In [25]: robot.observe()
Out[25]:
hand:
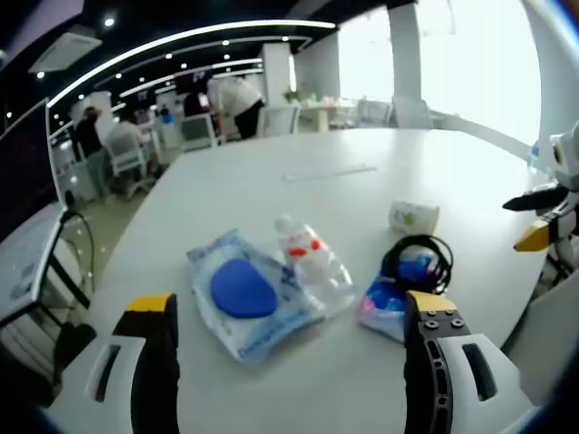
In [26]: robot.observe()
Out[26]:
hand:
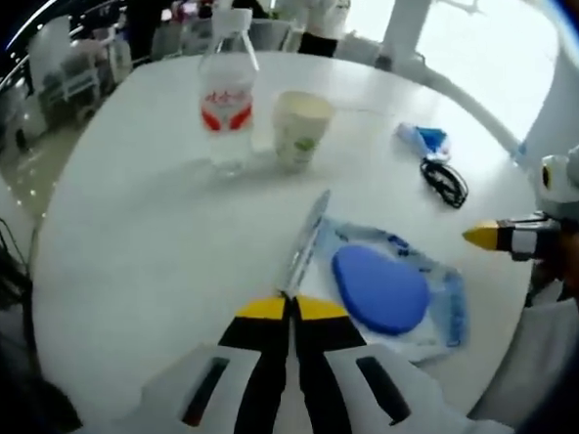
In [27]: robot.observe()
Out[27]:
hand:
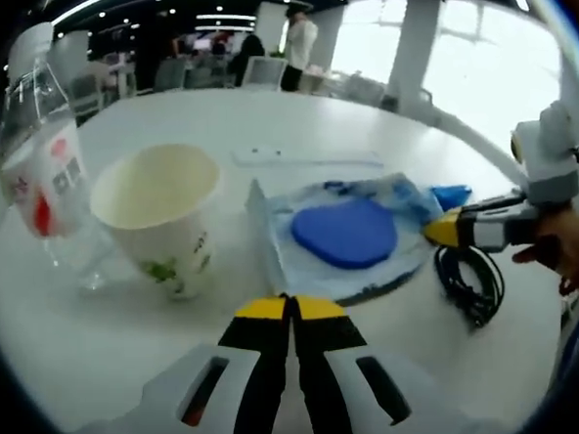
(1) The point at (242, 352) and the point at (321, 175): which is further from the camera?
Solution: point at (321, 175)
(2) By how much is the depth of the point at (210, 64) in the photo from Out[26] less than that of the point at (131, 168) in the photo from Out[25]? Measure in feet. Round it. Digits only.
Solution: 7
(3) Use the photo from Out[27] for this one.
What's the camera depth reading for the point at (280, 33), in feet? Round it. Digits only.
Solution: 12
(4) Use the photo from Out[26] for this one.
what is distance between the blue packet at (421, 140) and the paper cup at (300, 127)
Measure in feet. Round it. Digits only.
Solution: 1
